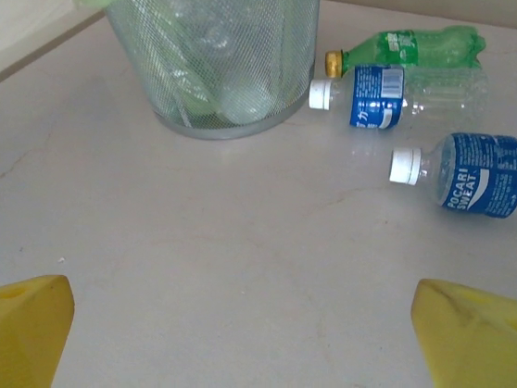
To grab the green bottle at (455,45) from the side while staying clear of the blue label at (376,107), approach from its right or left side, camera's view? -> right
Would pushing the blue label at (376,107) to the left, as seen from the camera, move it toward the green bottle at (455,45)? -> no
